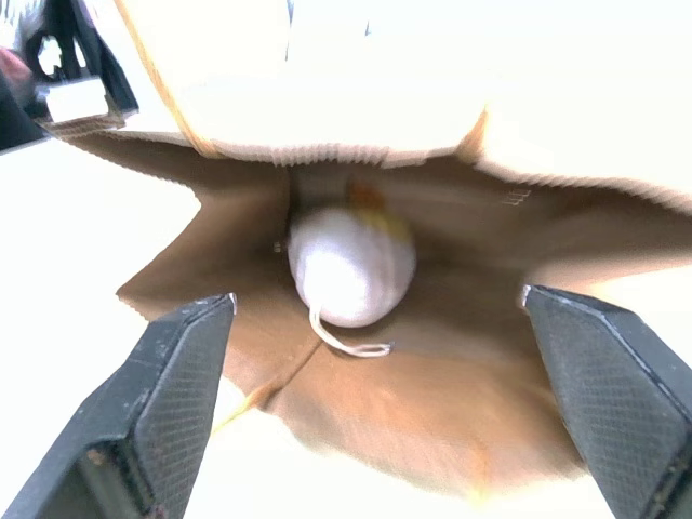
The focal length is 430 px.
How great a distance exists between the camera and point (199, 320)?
7.9cm

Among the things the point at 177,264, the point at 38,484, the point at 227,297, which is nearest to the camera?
the point at 38,484

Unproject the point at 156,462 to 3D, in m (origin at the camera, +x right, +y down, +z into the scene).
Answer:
(-0.028, 0.030, 0.063)

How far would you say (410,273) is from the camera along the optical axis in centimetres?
17.5

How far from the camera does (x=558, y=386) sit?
0.092 metres

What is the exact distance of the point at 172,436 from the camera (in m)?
0.067

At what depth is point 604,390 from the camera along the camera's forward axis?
72mm

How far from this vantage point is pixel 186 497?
7.3 centimetres

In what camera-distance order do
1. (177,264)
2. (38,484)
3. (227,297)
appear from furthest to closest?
(177,264)
(227,297)
(38,484)

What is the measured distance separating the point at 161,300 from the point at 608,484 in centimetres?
13.1

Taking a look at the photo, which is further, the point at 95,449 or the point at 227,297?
the point at 227,297

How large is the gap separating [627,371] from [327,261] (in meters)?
0.114

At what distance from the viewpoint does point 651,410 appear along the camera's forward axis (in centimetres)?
6.0

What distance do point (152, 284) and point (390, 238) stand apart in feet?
0.298

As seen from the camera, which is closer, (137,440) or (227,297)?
(137,440)

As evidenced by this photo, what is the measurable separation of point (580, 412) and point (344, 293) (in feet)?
0.306

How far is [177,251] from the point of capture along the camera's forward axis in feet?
0.501

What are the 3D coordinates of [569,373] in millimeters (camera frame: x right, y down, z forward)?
(45, 23, 85)

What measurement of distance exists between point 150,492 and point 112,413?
0.014 m

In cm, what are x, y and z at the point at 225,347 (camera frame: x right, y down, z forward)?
(-2.7, 2.0, 9.9)

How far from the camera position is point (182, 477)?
0.071 metres

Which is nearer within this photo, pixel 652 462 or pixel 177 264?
pixel 652 462
